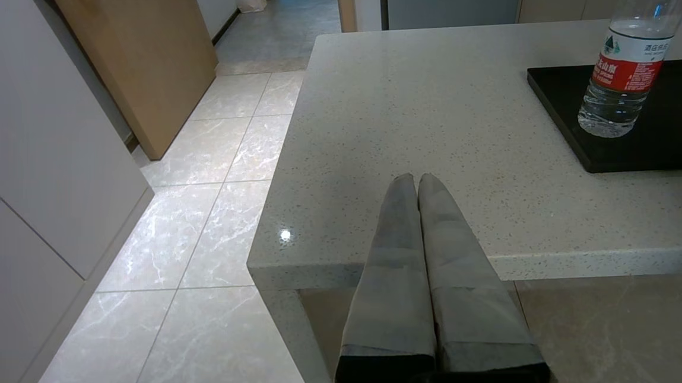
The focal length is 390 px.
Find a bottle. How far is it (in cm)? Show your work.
Location: (650, 11)
Edge pixels: (603, 46), (658, 69)
Size in the image = sqrt((658 - 603)^2 + (69 - 46)^2) = 60 px
True size ≈ 6.4 cm
Depth = focal length * true size / size in the image = 390 * 6.4 / 60 = 41.6 cm
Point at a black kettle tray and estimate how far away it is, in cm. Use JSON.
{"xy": [681, 139], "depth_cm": 47.3}
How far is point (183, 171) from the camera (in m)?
1.954
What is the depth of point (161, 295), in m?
1.389
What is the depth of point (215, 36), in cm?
333.8
